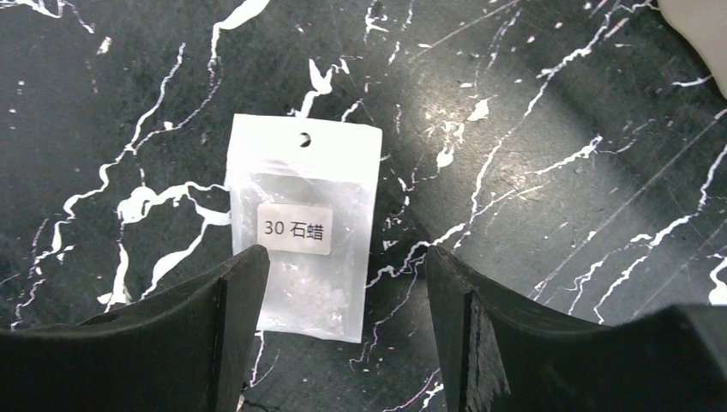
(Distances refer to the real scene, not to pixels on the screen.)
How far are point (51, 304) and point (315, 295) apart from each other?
12.5 centimetres

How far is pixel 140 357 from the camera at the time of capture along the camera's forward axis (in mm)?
63

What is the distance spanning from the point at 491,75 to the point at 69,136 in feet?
0.562

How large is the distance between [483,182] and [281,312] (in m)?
0.104

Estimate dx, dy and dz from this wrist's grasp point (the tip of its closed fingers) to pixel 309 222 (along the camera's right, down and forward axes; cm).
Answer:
(-1.5, -1.2, 0.4)

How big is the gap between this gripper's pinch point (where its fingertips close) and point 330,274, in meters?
0.016

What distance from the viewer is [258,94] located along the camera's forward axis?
14.4 centimetres

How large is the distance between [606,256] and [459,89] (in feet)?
0.304

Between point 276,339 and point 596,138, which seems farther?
point 276,339

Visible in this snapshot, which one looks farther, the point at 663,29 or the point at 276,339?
the point at 276,339

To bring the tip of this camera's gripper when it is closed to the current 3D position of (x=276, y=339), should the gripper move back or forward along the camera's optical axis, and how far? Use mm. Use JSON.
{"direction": "forward", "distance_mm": 21}

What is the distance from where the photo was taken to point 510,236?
0.503 ft

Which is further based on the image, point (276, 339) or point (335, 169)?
point (276, 339)

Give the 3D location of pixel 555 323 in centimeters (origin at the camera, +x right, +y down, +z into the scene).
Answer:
(3.6, 2.1, 6.9)

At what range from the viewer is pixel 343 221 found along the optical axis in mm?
153

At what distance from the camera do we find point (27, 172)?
0.514 ft

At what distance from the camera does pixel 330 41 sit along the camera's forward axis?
0.138 m

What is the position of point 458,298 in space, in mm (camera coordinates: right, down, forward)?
(25, 23, 98)

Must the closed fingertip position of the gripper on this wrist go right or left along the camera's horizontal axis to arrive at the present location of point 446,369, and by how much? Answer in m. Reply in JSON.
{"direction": "right", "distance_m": 0.033}

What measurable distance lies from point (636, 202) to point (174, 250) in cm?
19.4

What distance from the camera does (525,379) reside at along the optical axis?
0.060 meters

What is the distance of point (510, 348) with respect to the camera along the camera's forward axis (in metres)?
0.064

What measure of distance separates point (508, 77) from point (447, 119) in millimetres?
27

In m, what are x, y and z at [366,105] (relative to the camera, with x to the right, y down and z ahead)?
(0.001, -0.040, 0.143)

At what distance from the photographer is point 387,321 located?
16.6cm
